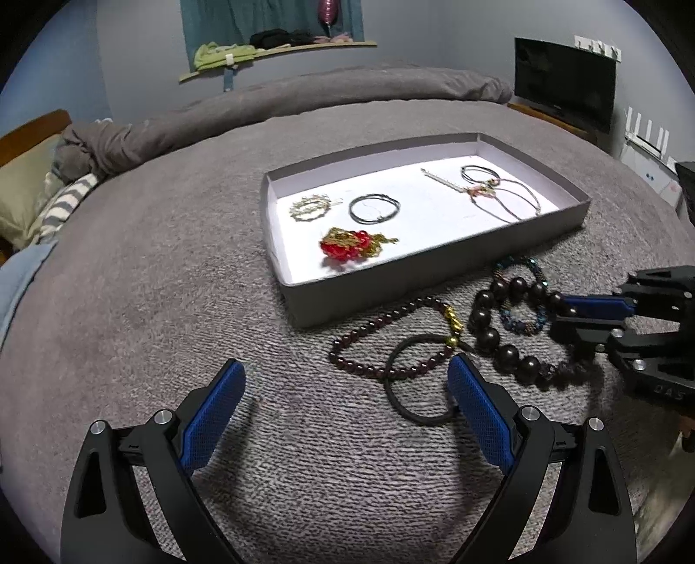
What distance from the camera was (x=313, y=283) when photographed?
13.5cm

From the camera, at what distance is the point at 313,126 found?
50.9 centimetres

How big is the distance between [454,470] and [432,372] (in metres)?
0.053

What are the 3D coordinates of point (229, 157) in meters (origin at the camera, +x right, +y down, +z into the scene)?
(-0.225, -0.246, 0.433)

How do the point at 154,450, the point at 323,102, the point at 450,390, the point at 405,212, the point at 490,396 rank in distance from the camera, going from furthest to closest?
the point at 323,102
the point at 405,212
the point at 450,390
the point at 490,396
the point at 154,450

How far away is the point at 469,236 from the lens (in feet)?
0.473

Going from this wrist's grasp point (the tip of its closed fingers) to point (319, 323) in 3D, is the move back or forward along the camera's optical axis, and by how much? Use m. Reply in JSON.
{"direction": "forward", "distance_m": 0.028}

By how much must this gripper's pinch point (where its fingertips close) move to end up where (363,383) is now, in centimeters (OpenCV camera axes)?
(0.9, 1.5, 0.1)

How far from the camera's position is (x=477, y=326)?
0.456ft

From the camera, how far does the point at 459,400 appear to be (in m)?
0.098

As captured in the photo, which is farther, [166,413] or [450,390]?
[450,390]

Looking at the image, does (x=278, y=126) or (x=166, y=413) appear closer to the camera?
(x=166, y=413)

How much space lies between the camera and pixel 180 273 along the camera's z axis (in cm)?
21.0

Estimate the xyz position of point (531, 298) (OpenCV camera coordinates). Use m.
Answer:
(0.124, 0.008, 0.150)

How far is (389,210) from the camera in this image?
23.7 centimetres

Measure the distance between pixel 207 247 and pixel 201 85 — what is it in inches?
84.80

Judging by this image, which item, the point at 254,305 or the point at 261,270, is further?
the point at 261,270

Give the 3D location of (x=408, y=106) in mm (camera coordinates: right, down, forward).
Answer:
(174, -513, 621)

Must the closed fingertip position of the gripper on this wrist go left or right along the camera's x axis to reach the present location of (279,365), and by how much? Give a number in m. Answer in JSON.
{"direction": "left", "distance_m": 0.038}

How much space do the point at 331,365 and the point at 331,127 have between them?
51.6cm

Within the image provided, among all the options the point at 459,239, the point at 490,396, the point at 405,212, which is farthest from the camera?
the point at 405,212

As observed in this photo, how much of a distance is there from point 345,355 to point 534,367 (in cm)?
10.4

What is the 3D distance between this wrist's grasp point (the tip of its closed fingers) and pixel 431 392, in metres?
0.047

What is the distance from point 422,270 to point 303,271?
86 mm

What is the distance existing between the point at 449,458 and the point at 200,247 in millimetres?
261

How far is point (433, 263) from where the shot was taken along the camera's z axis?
15.1 cm

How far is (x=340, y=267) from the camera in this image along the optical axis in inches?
7.45
